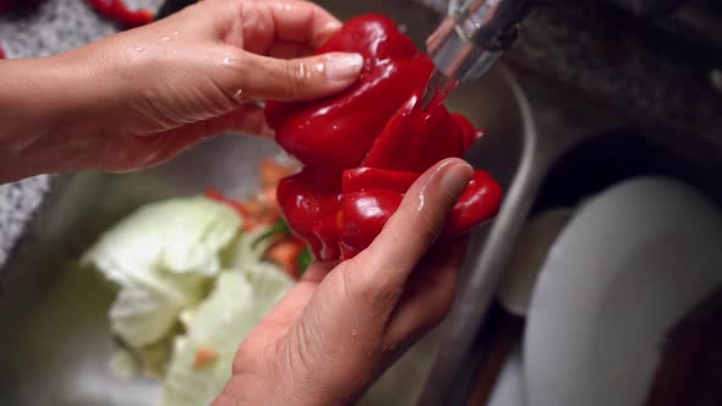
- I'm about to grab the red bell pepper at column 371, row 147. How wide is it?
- 3.9 inches.
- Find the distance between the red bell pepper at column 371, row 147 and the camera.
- 13.6 inches.
